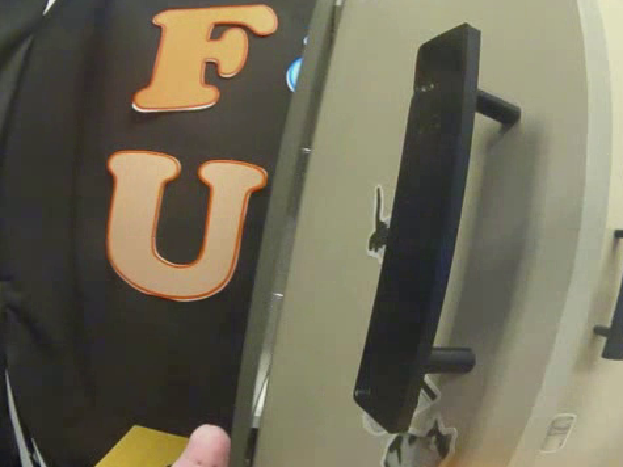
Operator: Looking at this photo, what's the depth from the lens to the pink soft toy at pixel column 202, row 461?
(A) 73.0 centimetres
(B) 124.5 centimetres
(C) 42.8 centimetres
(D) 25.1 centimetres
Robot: C
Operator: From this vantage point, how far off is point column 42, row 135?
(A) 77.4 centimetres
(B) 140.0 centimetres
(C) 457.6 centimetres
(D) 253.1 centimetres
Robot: A
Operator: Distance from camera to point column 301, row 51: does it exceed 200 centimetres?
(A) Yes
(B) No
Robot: B
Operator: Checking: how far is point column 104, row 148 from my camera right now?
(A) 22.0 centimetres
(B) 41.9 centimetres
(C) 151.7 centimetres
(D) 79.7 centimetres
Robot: D
